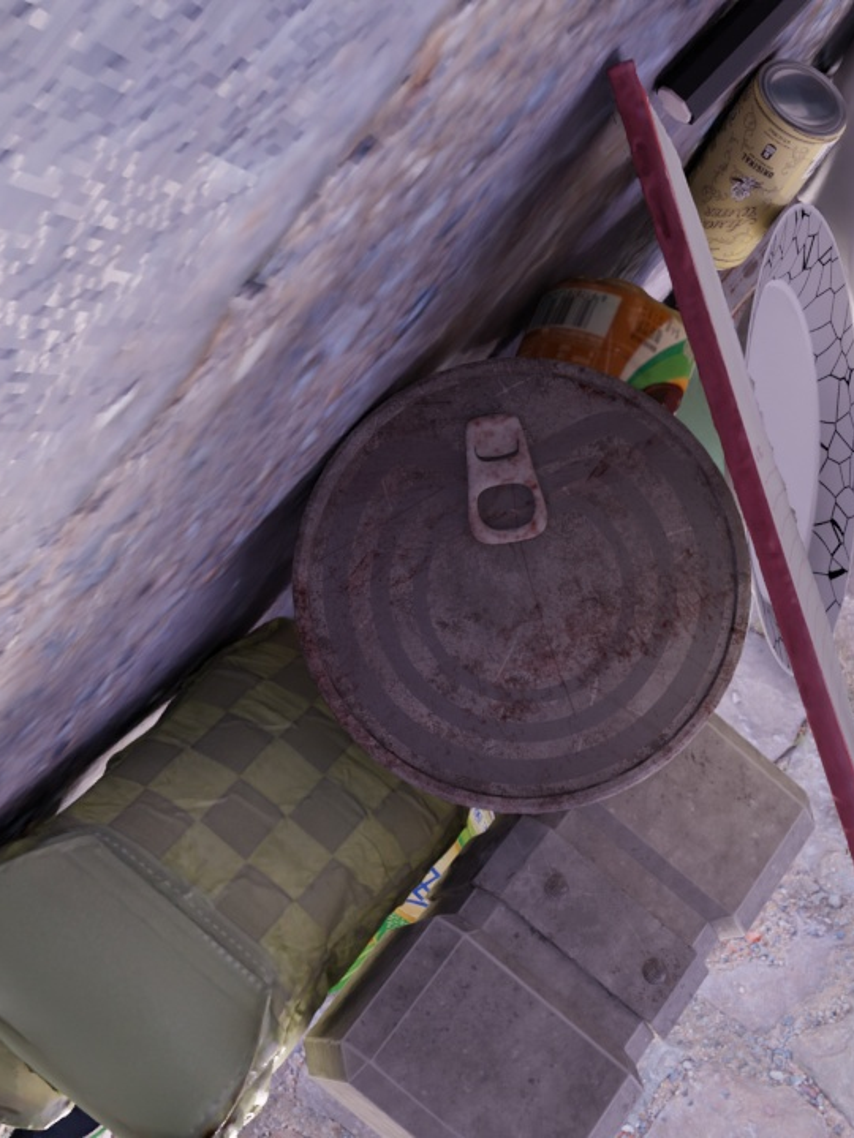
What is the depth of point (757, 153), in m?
0.53
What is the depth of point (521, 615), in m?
0.41
